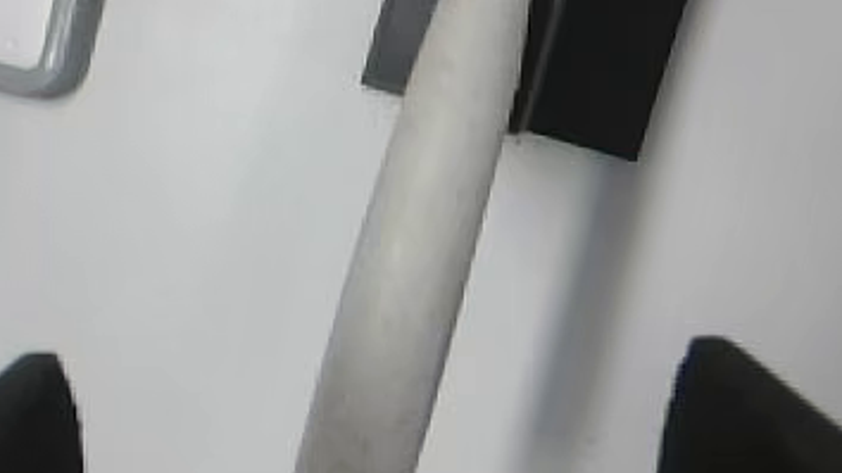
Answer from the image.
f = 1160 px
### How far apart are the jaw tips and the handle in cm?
6.2 cm

